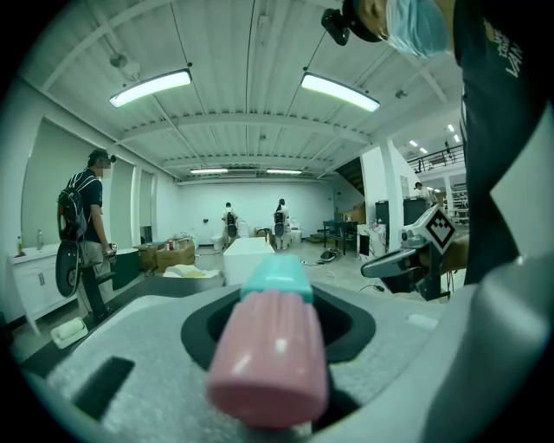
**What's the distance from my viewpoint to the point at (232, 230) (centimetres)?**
430.8 cm

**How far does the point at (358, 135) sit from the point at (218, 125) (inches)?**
122.1 in

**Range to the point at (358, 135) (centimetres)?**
244.9 cm

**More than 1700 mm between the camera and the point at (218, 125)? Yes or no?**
yes

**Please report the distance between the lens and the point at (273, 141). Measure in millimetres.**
3005 mm

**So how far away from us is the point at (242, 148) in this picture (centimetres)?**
322.7 cm

